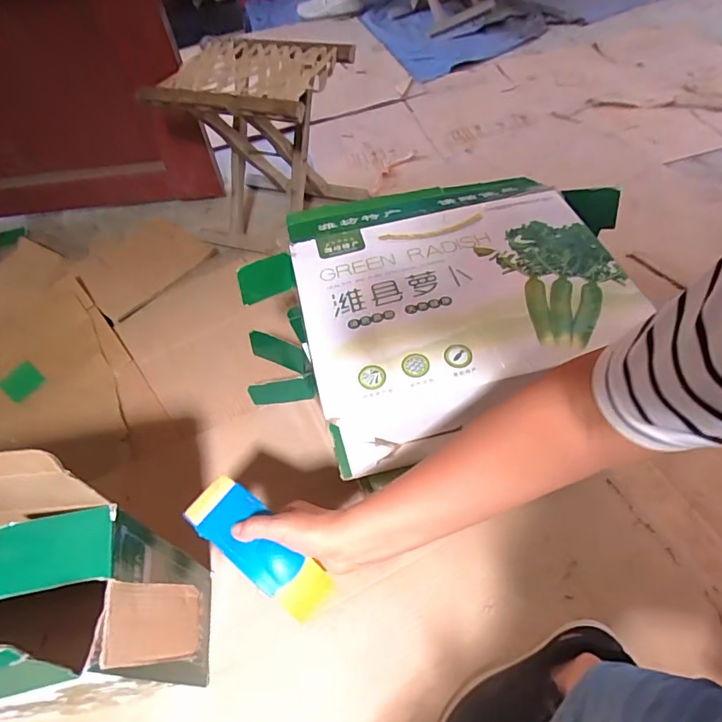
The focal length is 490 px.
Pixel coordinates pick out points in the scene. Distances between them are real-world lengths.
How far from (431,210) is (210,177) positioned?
0.73m

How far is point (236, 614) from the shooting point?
0.61m

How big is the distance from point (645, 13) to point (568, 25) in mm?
278

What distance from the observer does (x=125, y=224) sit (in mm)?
1162

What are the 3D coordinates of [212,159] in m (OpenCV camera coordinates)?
(-0.345, -0.468, 1.148)

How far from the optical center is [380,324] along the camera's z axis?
0.51 m

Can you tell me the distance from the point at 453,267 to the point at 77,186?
997 mm

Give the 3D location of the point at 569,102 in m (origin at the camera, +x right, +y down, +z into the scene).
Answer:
(0.557, -0.688, 1.310)

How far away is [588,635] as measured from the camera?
522 millimetres

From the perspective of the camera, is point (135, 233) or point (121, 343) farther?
point (135, 233)

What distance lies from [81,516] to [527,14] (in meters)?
1.97

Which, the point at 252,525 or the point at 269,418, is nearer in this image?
the point at 252,525

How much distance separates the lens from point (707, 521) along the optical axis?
641mm

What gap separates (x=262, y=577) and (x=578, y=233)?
50.6 cm

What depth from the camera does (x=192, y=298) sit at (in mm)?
978

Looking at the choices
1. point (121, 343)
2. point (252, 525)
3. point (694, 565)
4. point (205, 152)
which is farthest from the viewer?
point (205, 152)

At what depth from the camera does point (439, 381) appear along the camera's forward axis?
18.42 inches

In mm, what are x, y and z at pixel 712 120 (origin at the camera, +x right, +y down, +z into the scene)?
(863, -590, 1203)

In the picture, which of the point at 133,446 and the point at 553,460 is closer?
the point at 553,460

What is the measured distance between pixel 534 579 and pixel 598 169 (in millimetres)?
924

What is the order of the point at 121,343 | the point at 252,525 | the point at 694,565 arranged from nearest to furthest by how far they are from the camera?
1. the point at 252,525
2. the point at 694,565
3. the point at 121,343

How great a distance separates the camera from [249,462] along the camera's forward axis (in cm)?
73.9

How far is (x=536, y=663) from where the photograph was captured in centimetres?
51.3
